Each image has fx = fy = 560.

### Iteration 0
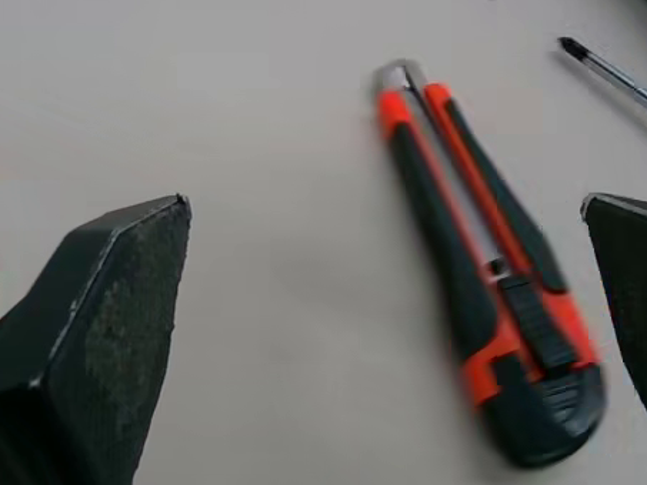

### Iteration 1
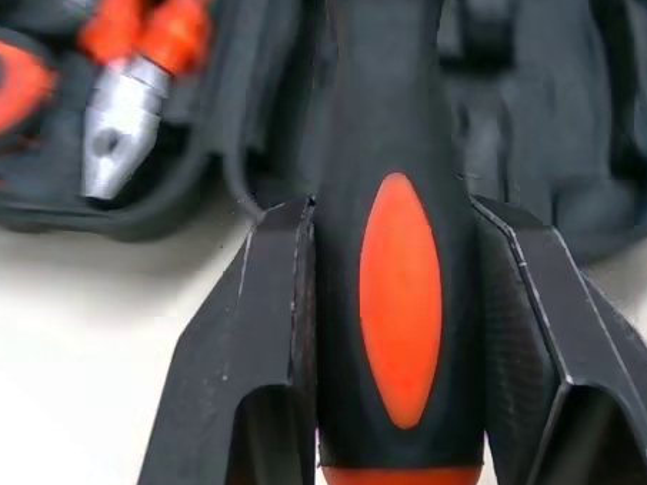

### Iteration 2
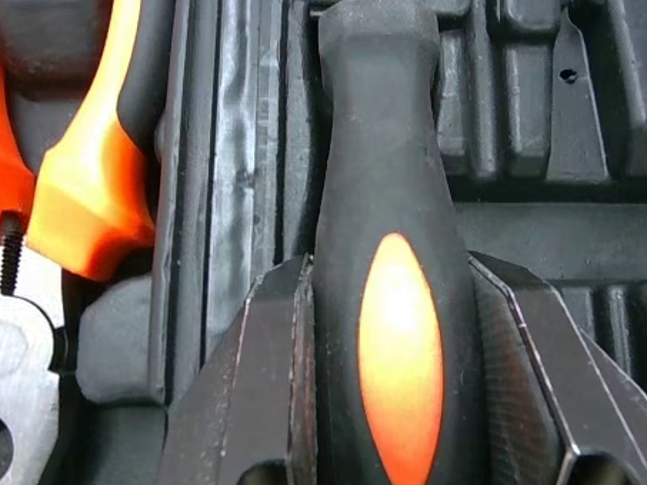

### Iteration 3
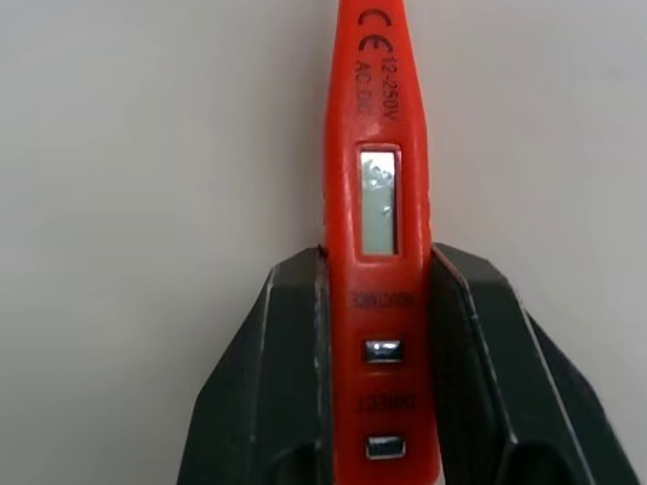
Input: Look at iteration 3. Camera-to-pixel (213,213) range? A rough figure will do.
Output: Roughly 11 centimeters
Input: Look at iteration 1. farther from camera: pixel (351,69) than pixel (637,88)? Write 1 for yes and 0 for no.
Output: 0
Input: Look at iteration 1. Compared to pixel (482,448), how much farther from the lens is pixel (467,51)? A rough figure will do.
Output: Roughly 15 centimeters
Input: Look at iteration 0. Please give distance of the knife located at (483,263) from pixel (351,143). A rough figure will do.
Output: Roughly 7 centimeters
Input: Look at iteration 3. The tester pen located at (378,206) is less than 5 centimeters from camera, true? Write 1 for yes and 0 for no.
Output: 0
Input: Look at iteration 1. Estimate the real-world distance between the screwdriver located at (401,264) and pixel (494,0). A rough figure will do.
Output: Roughly 19 centimeters
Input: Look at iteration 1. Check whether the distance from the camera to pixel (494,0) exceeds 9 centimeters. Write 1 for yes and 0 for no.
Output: 1
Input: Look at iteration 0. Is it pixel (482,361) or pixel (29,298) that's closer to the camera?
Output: Pixel (29,298)
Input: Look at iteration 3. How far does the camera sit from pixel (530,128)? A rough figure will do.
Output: Roughly 11 centimeters
